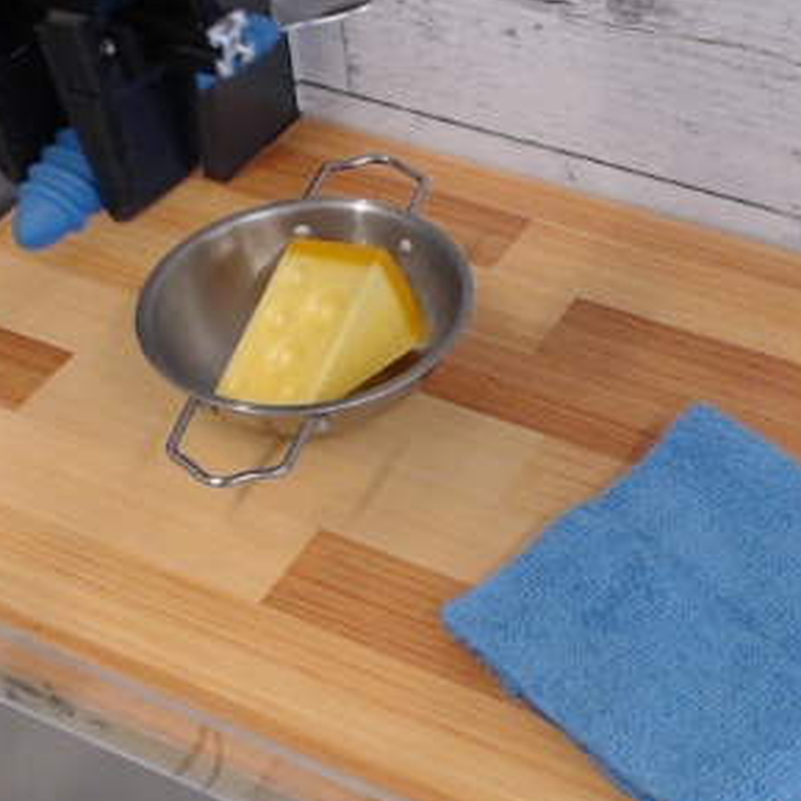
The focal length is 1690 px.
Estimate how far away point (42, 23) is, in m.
0.348
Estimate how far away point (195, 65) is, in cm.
33.0
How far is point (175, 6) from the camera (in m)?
0.334
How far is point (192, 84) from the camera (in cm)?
35.8
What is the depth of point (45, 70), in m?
0.373
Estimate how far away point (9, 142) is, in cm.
37.0
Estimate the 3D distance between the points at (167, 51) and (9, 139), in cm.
5.9
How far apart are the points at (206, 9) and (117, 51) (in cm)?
2.3
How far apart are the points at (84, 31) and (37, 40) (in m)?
0.049
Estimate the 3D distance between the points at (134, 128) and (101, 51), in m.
0.020
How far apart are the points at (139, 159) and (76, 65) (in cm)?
2.4
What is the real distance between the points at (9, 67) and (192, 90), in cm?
4.2
